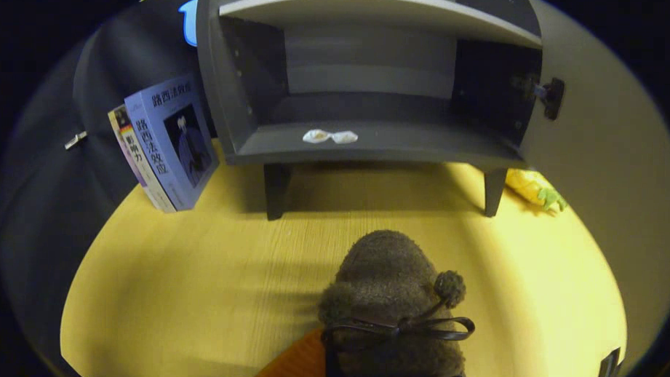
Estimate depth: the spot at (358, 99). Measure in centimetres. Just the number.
39.3
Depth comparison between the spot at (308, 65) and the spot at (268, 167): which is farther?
spot at (308, 65)
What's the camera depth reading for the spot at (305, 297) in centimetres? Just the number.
21.7
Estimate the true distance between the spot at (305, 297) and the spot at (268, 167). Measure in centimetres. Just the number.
17.8
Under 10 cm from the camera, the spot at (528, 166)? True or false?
false
